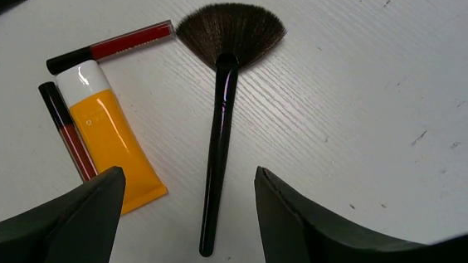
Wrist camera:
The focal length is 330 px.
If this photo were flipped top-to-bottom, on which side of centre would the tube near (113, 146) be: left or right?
Left

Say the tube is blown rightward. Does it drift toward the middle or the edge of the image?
The middle

